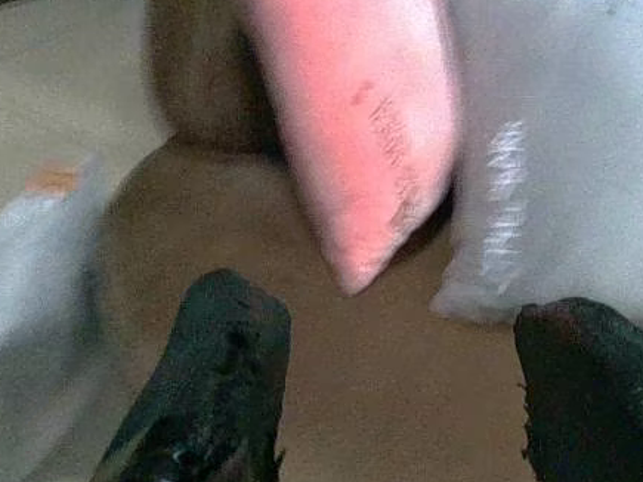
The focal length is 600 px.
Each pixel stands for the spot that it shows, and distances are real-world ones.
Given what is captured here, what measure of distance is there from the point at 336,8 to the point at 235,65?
165 mm

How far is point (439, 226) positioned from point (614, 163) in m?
0.184

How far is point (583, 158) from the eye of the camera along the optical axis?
20.91 inches

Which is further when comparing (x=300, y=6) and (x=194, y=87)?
(x=194, y=87)

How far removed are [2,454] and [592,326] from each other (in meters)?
0.736

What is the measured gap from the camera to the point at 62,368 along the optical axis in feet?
1.966

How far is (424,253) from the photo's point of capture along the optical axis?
1.991 feet

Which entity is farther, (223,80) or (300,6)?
(223,80)

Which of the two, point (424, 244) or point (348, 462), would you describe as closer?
point (348, 462)

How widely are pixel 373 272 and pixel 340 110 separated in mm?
150

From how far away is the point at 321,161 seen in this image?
53.9cm

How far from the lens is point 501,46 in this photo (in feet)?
1.893

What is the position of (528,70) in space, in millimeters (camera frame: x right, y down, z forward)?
(196, -161, 559)

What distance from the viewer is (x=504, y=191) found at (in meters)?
0.543

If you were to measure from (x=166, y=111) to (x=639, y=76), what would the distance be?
18.88 inches

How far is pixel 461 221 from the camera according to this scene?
22.62 inches

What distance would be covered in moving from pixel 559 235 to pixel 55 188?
50.5cm

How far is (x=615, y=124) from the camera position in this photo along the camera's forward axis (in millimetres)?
533

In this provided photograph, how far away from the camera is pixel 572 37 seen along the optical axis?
551 mm

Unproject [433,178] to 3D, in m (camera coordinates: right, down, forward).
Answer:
(0.107, -0.060, 0.569)

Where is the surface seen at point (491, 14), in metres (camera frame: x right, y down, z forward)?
(0.169, -0.225, 0.590)
